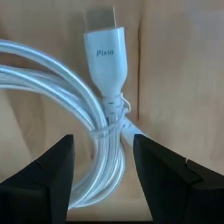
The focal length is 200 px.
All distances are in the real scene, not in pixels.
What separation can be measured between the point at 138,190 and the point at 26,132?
0.100 metres

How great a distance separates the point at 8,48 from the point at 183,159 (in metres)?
0.096

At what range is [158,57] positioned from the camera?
110 mm

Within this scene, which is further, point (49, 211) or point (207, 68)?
point (207, 68)

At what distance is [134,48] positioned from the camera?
107mm

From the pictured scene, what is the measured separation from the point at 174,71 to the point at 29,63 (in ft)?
0.263

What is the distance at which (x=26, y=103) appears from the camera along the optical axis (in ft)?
0.406

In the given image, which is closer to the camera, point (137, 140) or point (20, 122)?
point (137, 140)

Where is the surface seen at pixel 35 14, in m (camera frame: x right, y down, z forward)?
(-0.038, -0.049, 0.097)

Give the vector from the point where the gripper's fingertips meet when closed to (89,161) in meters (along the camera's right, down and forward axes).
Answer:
(-0.015, 0.019, 0.040)

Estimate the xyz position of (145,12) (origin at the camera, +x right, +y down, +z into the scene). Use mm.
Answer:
(16, -48, 98)

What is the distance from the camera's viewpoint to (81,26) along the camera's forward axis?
101mm

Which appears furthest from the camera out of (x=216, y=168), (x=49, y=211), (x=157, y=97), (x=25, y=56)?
(x=216, y=168)

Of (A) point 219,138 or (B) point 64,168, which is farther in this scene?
(A) point 219,138

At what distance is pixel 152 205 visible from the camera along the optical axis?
0.301ft

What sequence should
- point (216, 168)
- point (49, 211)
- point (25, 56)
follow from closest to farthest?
point (49, 211) → point (25, 56) → point (216, 168)

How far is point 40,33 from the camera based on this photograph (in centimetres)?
10.2

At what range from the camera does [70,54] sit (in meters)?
0.108

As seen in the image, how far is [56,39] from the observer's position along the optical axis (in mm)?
104

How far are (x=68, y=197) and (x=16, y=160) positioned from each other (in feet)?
0.278

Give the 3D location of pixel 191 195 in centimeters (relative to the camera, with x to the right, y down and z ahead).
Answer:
(2.4, 2.6, 6.5)

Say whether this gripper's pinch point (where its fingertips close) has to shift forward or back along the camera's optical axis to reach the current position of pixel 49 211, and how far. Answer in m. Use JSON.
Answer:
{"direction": "back", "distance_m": 0.049}

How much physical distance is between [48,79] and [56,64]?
10 millimetres

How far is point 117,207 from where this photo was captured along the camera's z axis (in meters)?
0.181

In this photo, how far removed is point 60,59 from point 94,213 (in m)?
0.145

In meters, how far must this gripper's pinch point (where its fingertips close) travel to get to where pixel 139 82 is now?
0.040

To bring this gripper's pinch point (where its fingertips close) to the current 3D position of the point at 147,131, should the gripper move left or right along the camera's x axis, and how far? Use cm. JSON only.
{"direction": "right", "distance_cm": 2.5}
